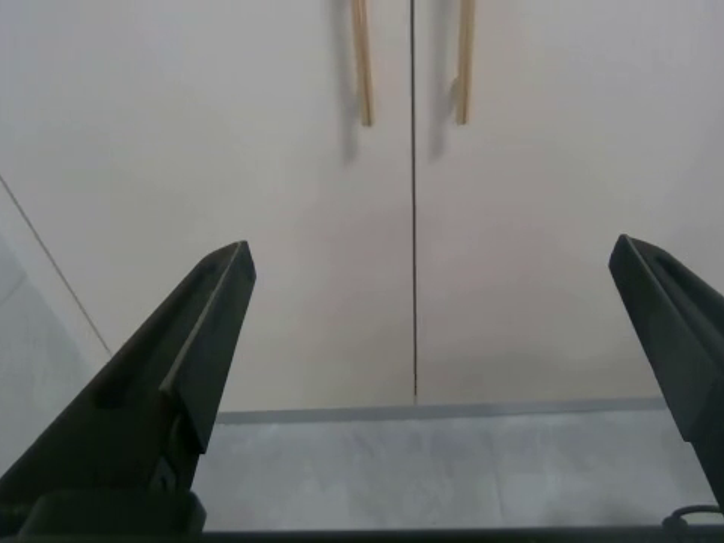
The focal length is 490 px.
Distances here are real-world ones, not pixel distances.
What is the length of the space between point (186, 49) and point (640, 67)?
0.377m

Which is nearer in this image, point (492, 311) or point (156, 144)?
point (156, 144)

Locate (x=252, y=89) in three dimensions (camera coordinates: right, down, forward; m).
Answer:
(-0.093, -0.155, 0.425)

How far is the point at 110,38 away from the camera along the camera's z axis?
0.402 m

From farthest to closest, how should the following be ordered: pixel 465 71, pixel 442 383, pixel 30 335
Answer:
1. pixel 442 383
2. pixel 30 335
3. pixel 465 71

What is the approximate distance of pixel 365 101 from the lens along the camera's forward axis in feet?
1.375

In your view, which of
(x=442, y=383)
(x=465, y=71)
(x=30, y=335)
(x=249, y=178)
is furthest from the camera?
(x=442, y=383)

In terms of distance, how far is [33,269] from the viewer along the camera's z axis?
22.39 inches

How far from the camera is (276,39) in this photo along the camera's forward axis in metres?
0.397

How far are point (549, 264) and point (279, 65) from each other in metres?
0.355

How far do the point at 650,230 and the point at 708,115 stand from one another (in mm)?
131

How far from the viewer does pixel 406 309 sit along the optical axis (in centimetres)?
60.7

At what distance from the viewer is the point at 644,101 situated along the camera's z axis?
0.418 m

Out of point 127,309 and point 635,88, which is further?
point 127,309

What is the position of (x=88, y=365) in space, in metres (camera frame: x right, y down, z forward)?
(-0.372, 0.129, 0.690)

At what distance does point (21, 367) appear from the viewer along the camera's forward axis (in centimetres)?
57.4

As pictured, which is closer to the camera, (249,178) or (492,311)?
(249,178)

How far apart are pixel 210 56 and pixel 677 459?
880 mm

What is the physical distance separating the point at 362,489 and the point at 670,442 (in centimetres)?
52.5

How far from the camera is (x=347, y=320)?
0.621 m

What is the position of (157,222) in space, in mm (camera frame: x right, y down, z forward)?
(-211, -51, 522)

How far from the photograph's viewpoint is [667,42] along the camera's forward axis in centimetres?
38.4

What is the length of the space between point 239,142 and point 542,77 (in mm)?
275
